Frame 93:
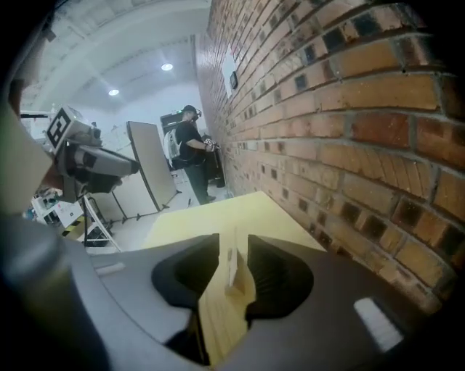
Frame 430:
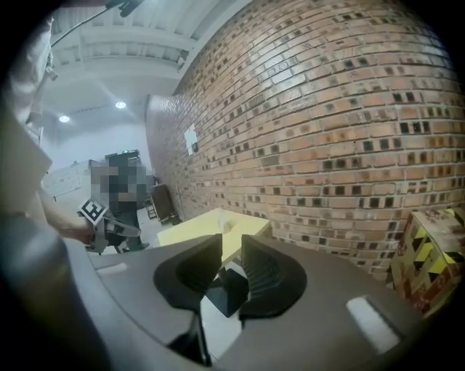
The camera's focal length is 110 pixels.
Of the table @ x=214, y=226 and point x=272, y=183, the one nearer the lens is point x=272, y=183.
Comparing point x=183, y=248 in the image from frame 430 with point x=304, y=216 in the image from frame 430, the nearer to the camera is point x=183, y=248 in the image from frame 430.
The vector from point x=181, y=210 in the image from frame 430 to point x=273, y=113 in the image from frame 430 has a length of 2.47 metres.
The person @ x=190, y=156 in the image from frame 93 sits 1.38 metres from the camera.
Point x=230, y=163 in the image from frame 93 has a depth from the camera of 1.38 metres.
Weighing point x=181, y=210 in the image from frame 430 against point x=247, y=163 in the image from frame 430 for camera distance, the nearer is point x=247, y=163 in the image from frame 430.
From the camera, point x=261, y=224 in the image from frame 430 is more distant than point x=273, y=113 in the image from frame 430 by 0.15 metres.
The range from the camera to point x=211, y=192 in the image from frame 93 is 2.47 metres.
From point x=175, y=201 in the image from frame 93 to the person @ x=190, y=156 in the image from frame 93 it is 1.39 metres.
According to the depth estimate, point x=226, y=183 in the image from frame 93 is 2.43 metres from the camera.
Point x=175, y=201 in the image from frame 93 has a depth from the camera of 2.27 metres.
